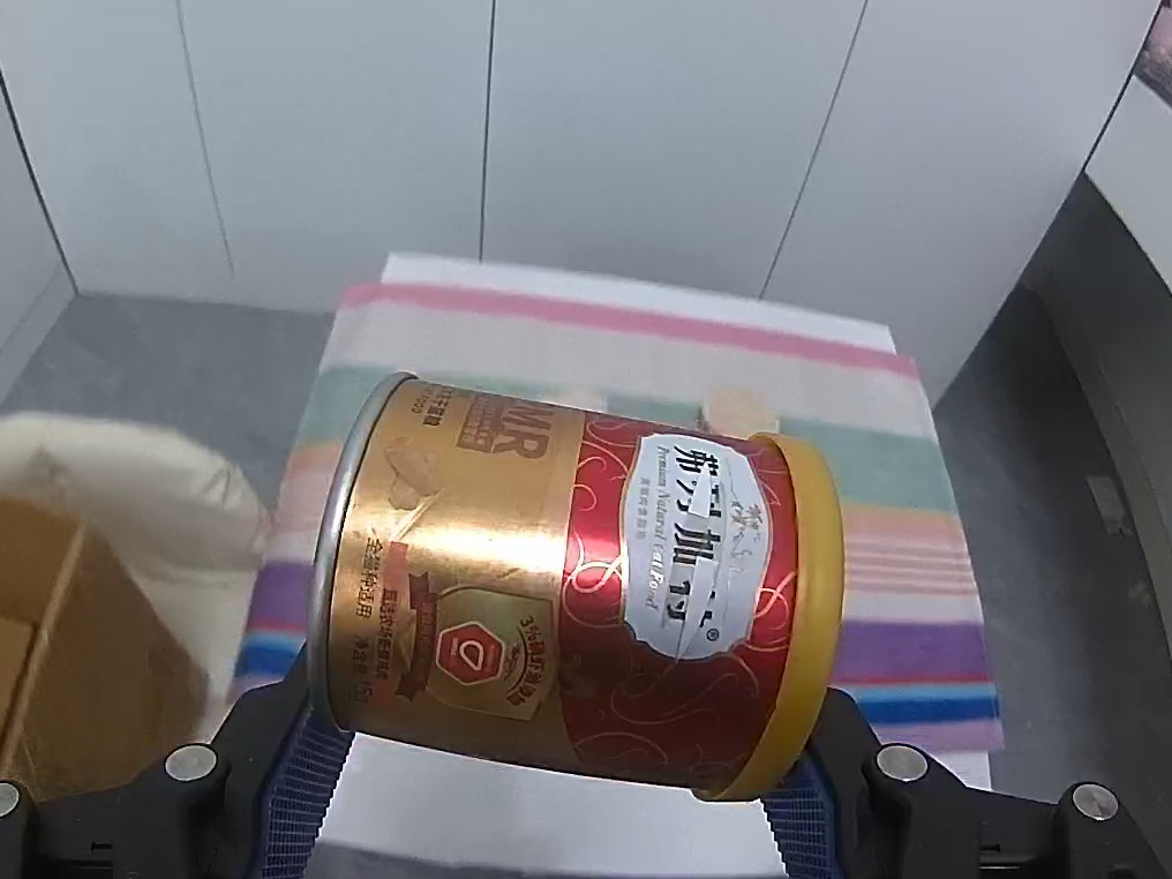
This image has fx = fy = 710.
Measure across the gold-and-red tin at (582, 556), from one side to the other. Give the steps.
Real size: about 4.5 cm
Opposite edges: (549, 767), (605, 414)
Apparent size = sqrt((605 - 549)^2 + (767 - 414)^2) = 357 px
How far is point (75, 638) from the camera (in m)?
0.285
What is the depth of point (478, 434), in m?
0.085
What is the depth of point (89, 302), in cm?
125.2
